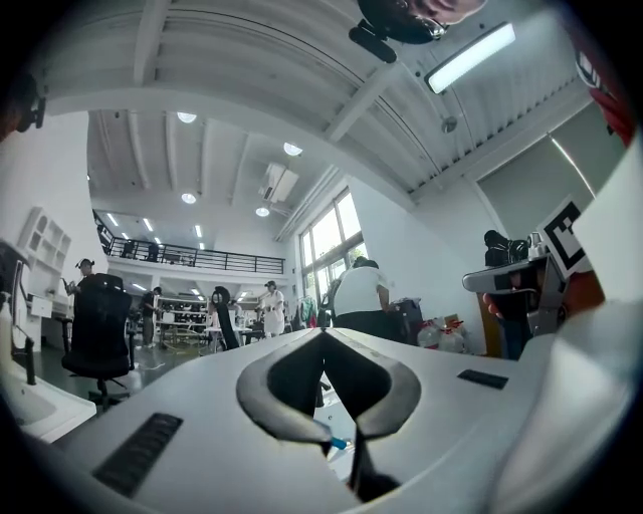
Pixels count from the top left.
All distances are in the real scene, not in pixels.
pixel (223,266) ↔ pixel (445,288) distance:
7.19 m
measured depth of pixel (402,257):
2.73 m
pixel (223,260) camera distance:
5.84 m
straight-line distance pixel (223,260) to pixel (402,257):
6.52 m
